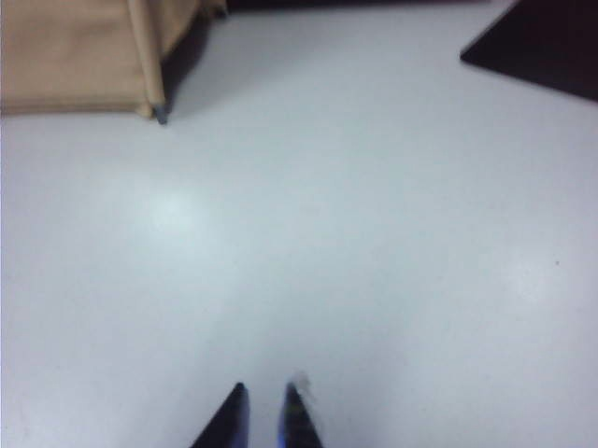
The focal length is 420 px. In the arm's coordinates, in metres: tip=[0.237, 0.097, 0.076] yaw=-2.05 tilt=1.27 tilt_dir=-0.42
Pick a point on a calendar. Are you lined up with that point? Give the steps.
Calendar: at (66, 56)
Where the gripper would land, going straight down: below the picture
Offset right in the picture ≈ -0.143 m
Offset up in the picture ≈ 0.208 m
Picture right, in the arm's axes = (cos(yaw), sin(yaw)) = (cos(-2.05), sin(-2.05)) = (-0.461, -0.887)
Picture up, in the arm's axes = (-sin(yaw), cos(yaw)) = (0.887, -0.461)
Move = offset right × picture right + offset up × picture up = -0.143 × (-0.461, -0.887) + 0.208 × (0.887, -0.461) = (0.250, 0.031) m
Goal = tip + move = (0.237, 0.097) + (0.250, 0.031) = (0.487, 0.128) m
Distance to move = √(0.250² + 0.031²) = 0.252 m
Lined up (within 0.02 m)? 0.252 ≥ 0.02, so no
